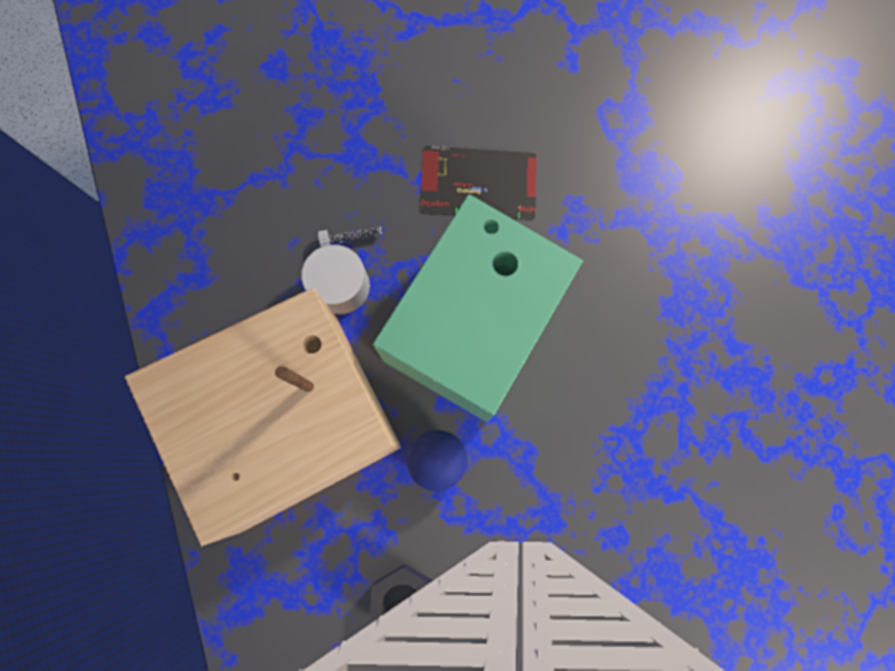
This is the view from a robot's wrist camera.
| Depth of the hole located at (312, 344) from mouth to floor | 1.4 cm |
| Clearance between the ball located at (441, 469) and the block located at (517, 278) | 2.0 cm |
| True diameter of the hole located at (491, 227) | 1.0 cm |
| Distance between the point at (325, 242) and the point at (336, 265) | 3.0 cm |
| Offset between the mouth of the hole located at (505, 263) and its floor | 3.1 cm |
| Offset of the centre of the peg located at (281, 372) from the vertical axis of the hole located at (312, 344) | 2.5 cm |
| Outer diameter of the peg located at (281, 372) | 0.7 cm |
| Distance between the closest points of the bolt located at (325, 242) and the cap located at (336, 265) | 0.6 cm |
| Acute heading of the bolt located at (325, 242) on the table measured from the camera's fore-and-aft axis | 78 deg |
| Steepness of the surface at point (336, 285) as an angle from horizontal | 0 deg |
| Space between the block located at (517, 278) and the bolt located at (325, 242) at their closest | 5.0 cm |
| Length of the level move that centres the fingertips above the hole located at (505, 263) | 13.7 cm |
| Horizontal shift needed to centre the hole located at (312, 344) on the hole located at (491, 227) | 13.0 cm |
